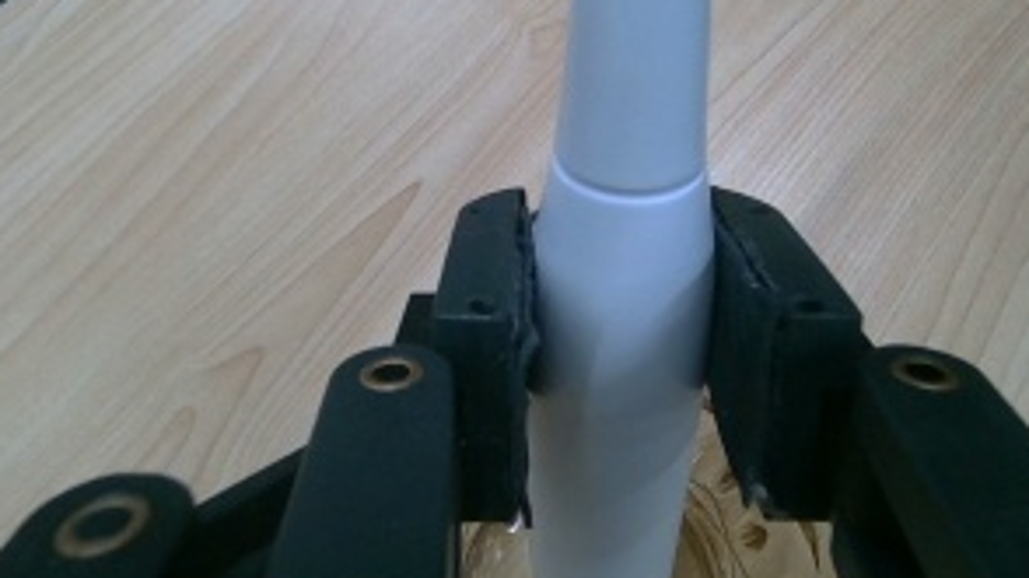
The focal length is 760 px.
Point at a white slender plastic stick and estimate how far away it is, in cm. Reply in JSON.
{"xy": [624, 204], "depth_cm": 8.1}
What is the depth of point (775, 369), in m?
0.08
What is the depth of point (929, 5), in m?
0.28
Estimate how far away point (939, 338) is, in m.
0.22
